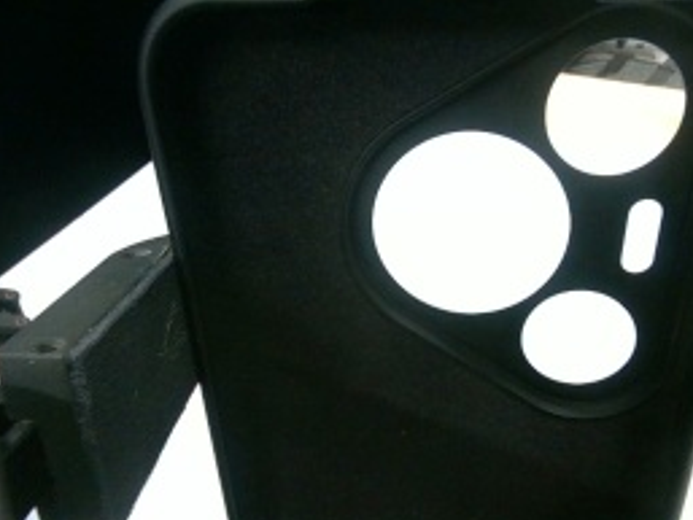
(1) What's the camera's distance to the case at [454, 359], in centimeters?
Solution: 8.6 cm.
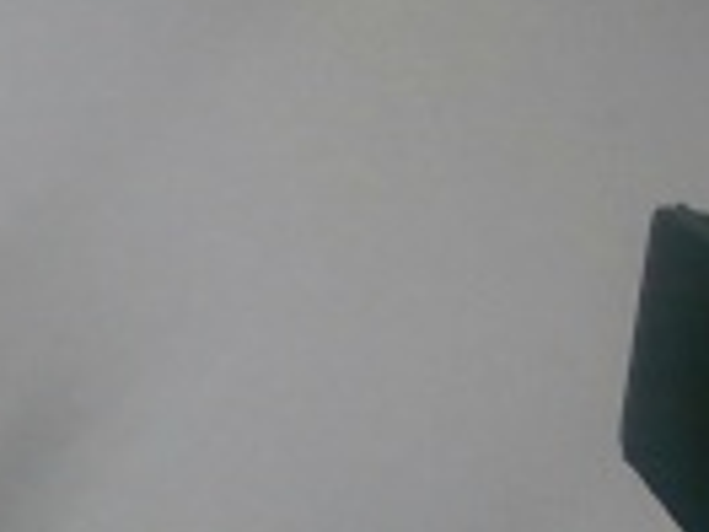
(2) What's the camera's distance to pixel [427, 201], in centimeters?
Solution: 21.4 cm.
